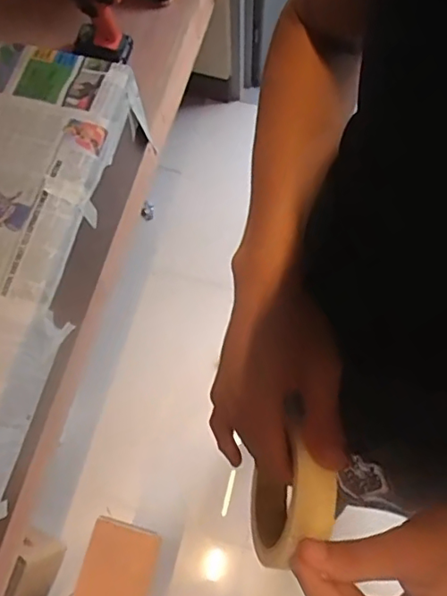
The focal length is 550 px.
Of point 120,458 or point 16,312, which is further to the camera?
point 120,458

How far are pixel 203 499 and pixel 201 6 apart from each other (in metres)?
1.158

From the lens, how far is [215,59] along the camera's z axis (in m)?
1.339

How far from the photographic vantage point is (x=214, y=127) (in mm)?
1566

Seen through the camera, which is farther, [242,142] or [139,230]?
[242,142]

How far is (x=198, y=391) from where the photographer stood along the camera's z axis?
4.966ft

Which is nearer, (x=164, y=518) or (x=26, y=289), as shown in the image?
(x=26, y=289)

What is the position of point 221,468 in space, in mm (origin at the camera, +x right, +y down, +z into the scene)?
(-7, 438, 1463)

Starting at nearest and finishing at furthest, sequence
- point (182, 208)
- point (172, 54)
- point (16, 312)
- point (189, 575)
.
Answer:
point (16, 312) < point (172, 54) < point (189, 575) < point (182, 208)

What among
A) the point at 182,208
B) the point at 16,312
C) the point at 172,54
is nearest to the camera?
the point at 16,312

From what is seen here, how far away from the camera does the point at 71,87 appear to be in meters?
0.763

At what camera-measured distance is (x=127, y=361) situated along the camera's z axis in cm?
144.9

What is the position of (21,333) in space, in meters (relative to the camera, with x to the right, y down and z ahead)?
(-0.255, 0.045, 0.695)

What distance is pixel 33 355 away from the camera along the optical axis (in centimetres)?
73.6

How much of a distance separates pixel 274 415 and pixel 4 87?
0.666 metres

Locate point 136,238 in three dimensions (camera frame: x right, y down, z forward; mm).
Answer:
(-231, -159, 1451)

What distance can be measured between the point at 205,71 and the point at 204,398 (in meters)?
0.865

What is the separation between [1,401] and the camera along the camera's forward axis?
0.692 metres

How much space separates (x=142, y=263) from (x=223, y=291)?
0.276m

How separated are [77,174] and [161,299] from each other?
2.668ft

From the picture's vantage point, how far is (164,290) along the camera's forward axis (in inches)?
60.32

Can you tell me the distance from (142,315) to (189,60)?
2.236 ft

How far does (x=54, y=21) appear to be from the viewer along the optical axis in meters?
1.111
